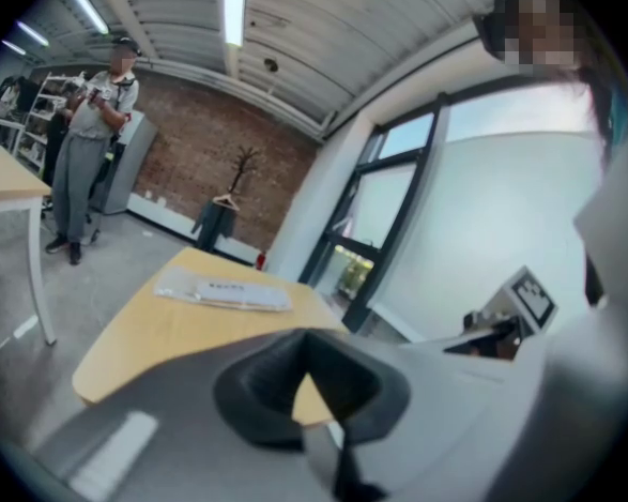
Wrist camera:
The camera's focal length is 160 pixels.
Quick one: how much further out is pixel (294, 120) than pixel (340, 239), in m?
around 0.61 meters
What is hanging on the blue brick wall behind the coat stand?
The brick wall behind the coat stand is reddish-brown, not blue.
does the coat stand located at (243, 162) exceed 0.84 meters in distance from the camera
yes
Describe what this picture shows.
A wide-angle view of a workshop-like room shows a light wood table with a clear plastic packet on it, a person in a cap standing on the left holding something, a coat stand by a brick wall, large windows, and part of another person at the upper right.
